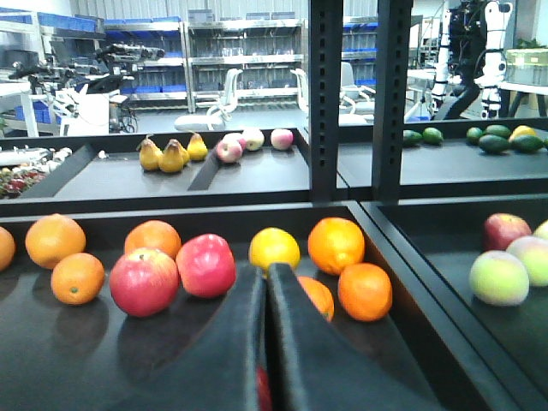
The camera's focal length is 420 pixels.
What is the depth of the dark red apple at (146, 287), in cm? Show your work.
Physical size: about 9.4 cm
Edges: (131, 252), (158, 312)
Apparent size = sqrt((158 - 131)^2 + (312 - 252)^2) = 66 px
Distance = focal length * physical size / apparent size = 420 * 9.4 / 66 = 59.8 cm
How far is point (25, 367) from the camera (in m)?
0.518
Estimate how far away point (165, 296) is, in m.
0.597
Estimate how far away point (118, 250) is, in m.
0.815
